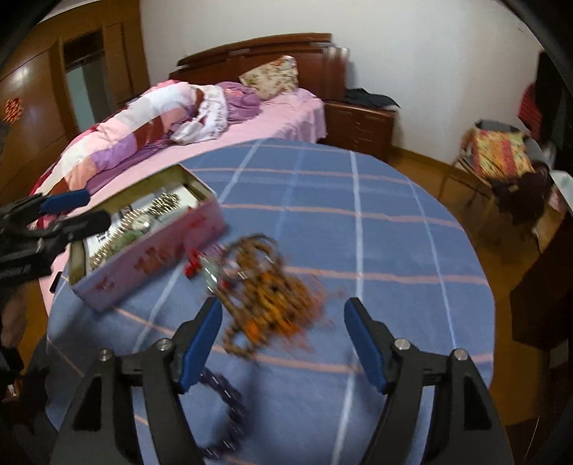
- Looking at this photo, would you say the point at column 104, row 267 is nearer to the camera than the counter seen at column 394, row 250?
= yes
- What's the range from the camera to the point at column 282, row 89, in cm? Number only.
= 131.0
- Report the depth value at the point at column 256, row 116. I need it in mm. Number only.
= 1138
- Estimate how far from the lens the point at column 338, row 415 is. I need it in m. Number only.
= 0.115
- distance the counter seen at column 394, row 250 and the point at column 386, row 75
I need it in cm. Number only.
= 188.2
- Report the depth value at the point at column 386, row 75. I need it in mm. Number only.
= 1236
